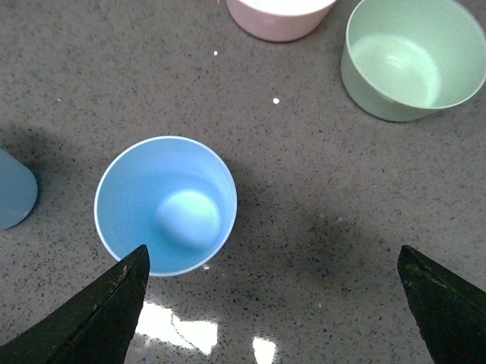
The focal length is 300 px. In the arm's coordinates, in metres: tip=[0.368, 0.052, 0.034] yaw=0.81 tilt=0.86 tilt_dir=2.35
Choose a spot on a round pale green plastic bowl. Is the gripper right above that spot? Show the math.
Round pale green plastic bowl: at (414, 62)
Where the gripper would land: (246, 274)
Gap right in the image ≈ 0.159 m
Gap up in the image ≈ 0.196 m
Image right, in the arm's axes = (cos(yaw), sin(yaw)) = (cos(0.81), sin(0.81)) = (0.689, 0.724)
Image up, in the arm's axes = (-sin(yaw), cos(yaw)) = (-0.724, 0.689)
Move = gap right × image right + gap up × image up = 0.159 × (0.689, 0.724) + 0.196 × (-0.724, 0.689) = (-0.032, 0.250) m
New position = tip + move = (0.368, 0.052) + (-0.032, 0.250) = (0.336, 0.302) m
Distance to move = √((-0.032)² + 0.250²) = 0.252 m
Lined up (within 0.02 m)? 0.252 ≥ 0.02, so no
